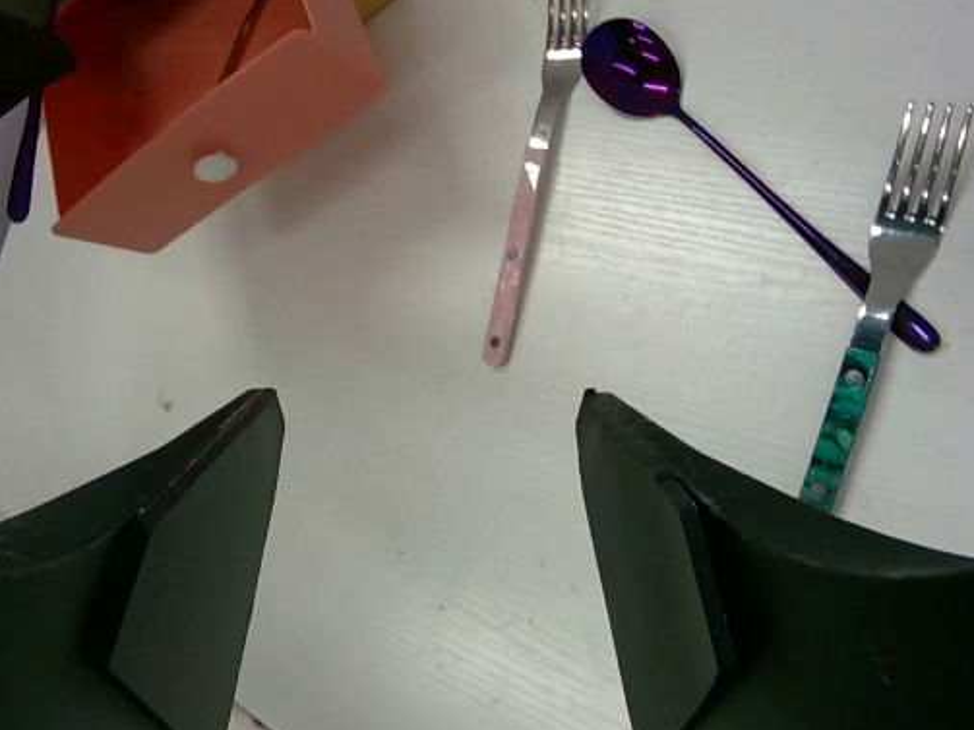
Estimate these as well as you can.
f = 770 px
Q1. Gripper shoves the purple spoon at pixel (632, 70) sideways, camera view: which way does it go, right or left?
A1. right

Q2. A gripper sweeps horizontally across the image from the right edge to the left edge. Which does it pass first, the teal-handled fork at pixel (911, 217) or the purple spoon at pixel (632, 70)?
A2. the teal-handled fork

